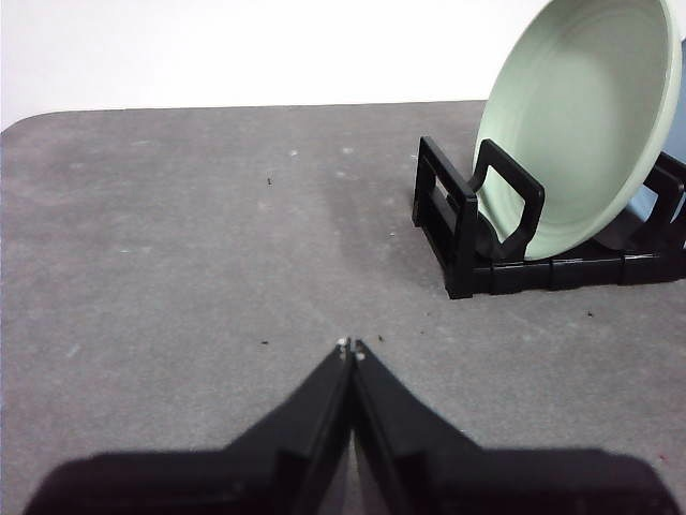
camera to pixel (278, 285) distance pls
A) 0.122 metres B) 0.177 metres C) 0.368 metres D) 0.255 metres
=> C
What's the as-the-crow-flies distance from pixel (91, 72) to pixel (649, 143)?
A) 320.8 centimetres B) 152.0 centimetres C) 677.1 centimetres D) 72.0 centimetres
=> D
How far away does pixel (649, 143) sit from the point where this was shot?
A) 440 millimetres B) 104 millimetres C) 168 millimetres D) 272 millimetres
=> D
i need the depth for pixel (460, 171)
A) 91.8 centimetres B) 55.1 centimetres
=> B
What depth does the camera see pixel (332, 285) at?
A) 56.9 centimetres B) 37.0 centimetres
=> B
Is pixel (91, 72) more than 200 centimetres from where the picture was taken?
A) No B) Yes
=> A
